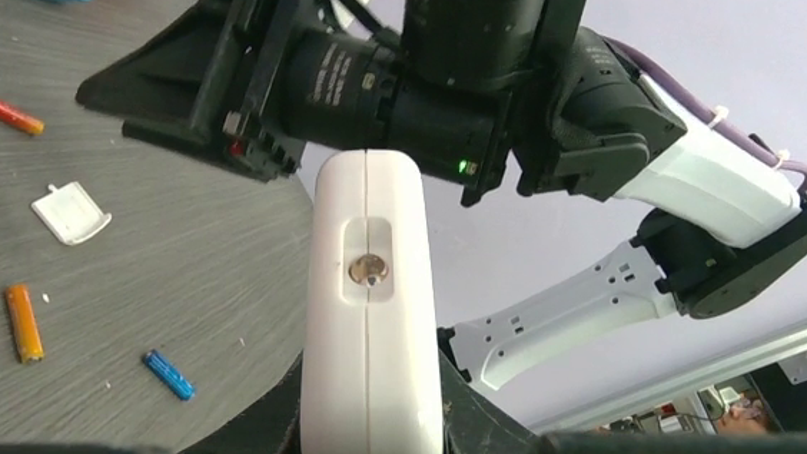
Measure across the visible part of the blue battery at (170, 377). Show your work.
Actual size ≈ 4.3 cm
Edges: (147, 352), (190, 398)
Apparent size = √((190 - 147)² + (398 - 352)²) = 63 px
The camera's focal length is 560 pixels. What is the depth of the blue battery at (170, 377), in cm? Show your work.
Distance from the camera = focal length · actual size / apparent size = 560 · 4.3 / 63 = 38.2 cm
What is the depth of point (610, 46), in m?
0.301
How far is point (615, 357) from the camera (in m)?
0.836
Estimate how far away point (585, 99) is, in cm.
26.2
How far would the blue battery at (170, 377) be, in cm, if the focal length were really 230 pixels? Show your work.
Distance from the camera = focal length · actual size / apparent size = 230 · 4.3 / 63 = 15.7 cm
